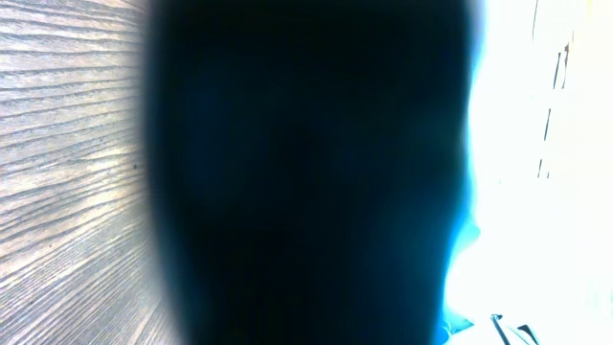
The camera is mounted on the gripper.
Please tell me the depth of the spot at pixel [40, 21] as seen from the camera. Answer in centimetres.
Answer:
Estimated at 18.5 cm.
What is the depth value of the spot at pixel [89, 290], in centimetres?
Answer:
It's 22.1 cm away.
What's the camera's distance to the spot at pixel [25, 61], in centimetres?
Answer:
It's about 17.5 cm away.
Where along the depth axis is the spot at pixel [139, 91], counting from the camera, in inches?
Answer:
Estimated at 11.3 in.
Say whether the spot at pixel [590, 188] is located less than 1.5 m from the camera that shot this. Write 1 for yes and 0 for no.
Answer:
1
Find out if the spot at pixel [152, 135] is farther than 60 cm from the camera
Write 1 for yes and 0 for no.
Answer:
0
